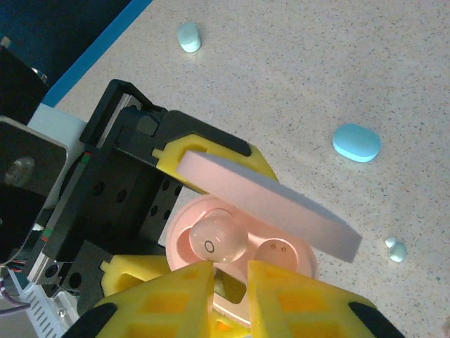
Hey, how wide's the pale blue oval case? Measure in inches. Roughly is fine.
Answer:
2 inches
Straight-line distance, the pale blue earbud at (x=188, y=36) to the pale blue oval case at (x=356, y=143)? Measure in inches. Roughly is fine.
Answer:
14 inches
